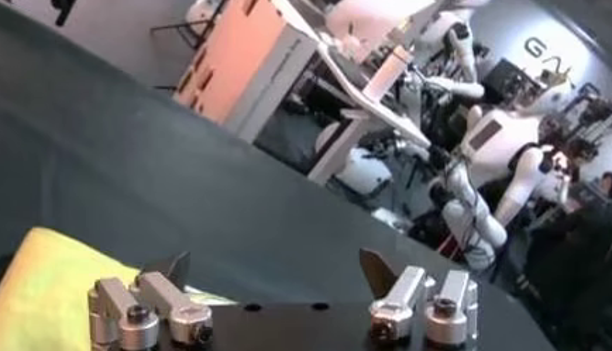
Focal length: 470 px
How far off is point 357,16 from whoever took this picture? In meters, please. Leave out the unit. 2.66
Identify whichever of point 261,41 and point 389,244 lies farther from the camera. point 261,41
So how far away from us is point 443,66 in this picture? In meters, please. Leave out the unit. 2.98
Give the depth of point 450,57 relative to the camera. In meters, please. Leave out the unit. 2.93
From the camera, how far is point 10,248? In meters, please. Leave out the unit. 0.29
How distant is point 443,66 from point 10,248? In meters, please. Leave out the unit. 2.98
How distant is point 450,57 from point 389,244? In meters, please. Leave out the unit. 2.50
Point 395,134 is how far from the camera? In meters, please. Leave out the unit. 2.47
